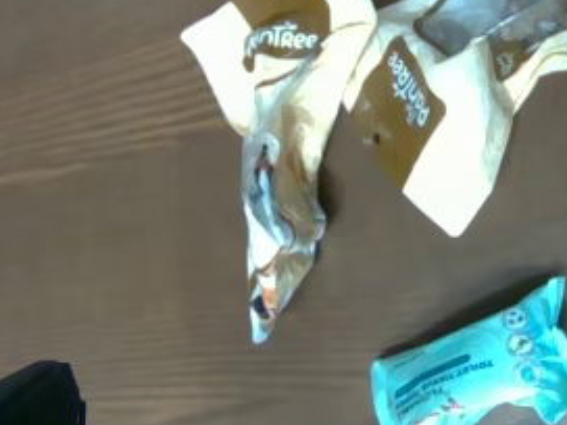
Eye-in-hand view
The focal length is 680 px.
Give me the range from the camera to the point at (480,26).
Roughly 0.381m.
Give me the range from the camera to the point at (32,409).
Roughly 0.092m.
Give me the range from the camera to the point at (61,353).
Roughly 0.536m.
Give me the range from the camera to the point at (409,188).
Roughly 0.387m.
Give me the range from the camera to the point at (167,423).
Roughly 0.483m.
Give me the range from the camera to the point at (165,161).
Roughly 0.506m.
